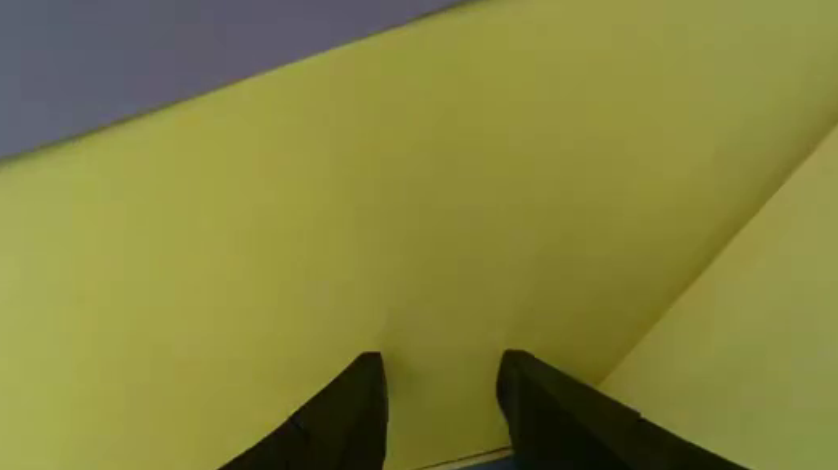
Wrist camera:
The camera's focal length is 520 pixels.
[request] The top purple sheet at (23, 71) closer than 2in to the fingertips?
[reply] No
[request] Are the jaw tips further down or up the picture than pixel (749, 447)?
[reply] Up
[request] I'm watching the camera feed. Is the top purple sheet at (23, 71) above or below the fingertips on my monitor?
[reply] Above
